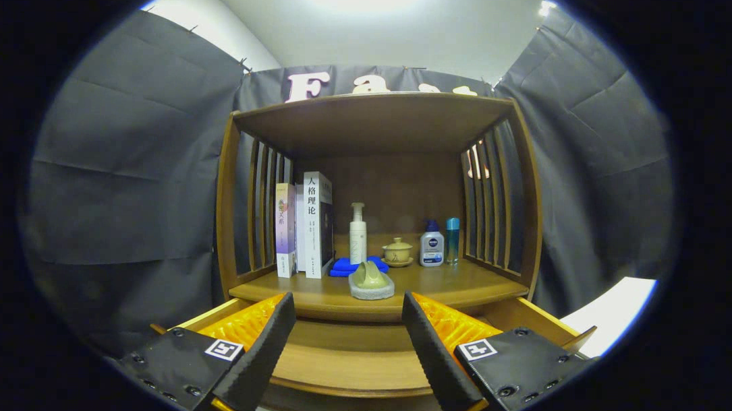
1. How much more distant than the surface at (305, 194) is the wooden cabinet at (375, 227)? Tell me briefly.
Roughly 0.178 m farther from the camera.
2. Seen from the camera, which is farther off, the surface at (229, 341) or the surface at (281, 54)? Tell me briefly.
It's the surface at (281, 54).
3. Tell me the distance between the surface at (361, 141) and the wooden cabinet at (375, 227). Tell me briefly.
Estimated: 0.284 m.
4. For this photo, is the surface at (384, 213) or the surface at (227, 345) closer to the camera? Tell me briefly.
The surface at (227, 345) is the nearer one.
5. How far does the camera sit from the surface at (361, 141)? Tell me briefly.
Maybe 0.545 m.
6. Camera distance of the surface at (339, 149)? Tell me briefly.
It's about 0.597 m away.
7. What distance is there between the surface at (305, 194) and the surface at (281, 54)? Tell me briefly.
Roughly 2.682 m.
